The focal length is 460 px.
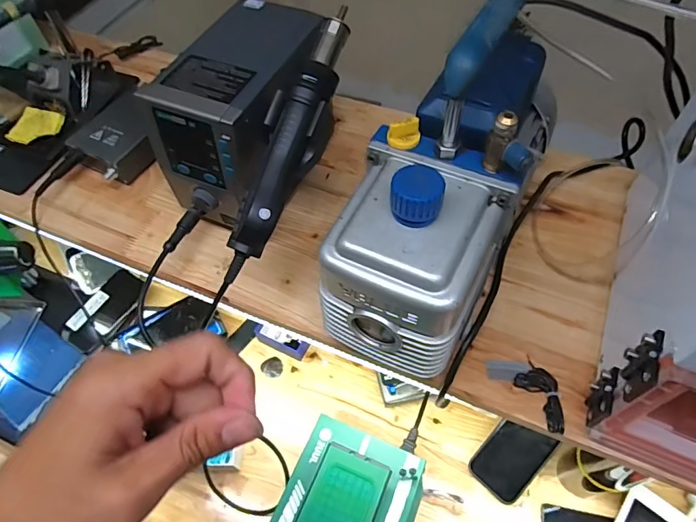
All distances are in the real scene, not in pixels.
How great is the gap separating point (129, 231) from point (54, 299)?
397mm

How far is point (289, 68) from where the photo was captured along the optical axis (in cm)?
43.7

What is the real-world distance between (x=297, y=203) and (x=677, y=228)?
371 millimetres

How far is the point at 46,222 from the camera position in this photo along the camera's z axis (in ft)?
1.80

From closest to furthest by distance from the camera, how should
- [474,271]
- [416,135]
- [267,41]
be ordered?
[474,271] → [416,135] → [267,41]

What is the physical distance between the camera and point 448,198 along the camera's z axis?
1.106ft

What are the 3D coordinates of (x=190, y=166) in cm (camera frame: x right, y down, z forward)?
(-15.4, -9.2, 45.3)

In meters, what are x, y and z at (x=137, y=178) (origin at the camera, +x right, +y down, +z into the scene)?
(-0.262, -0.103, 0.579)

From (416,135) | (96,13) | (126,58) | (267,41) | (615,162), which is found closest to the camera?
(416,135)

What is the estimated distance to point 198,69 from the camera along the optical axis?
0.43 metres

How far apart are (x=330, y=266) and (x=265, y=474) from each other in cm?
46.5

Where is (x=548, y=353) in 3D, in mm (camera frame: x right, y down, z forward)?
(189, 87, 438)

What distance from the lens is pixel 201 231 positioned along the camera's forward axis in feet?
1.74

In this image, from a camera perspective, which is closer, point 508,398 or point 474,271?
point 474,271

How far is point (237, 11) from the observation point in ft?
1.59

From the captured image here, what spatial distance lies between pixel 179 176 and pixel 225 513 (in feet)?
1.49

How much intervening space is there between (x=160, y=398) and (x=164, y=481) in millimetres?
33

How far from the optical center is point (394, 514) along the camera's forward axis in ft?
1.80

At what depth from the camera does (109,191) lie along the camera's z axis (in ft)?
1.87

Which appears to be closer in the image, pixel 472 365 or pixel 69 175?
pixel 472 365

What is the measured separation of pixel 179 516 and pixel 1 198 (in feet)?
1.55

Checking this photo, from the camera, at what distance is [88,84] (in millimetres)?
626

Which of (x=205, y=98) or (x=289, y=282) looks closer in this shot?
(x=205, y=98)
